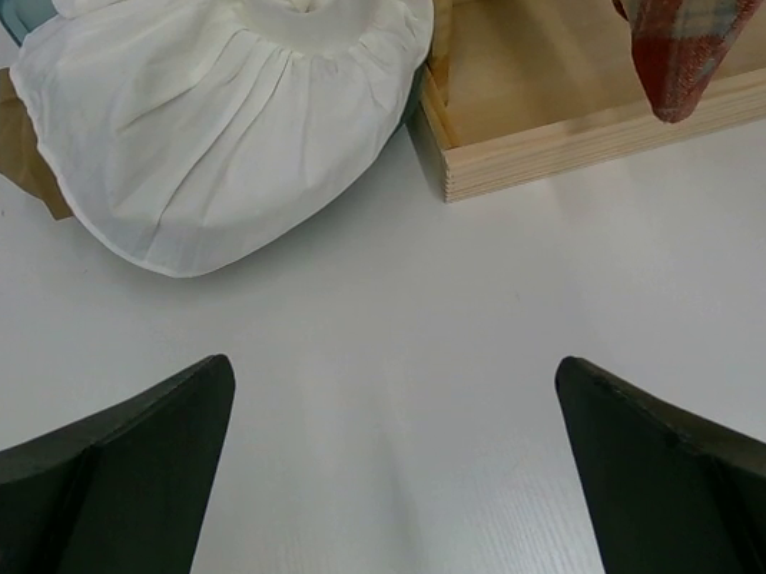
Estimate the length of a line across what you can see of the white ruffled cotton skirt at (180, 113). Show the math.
Actual size: about 23.9 cm
Opposite edges: (29, 113), (401, 113)
Apparent size = 401 - 29 = 372 px
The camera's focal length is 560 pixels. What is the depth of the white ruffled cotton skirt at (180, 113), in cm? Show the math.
Distance = focal length * actual size / apparent size = 560 * 23.9 / 372 = 36.0 cm
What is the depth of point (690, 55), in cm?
29.0
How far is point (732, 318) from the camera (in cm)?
41.7
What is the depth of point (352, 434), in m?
0.391
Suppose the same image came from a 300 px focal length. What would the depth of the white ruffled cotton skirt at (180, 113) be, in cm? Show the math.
Distance = focal length * actual size / apparent size = 300 * 23.9 / 372 = 19.3 cm
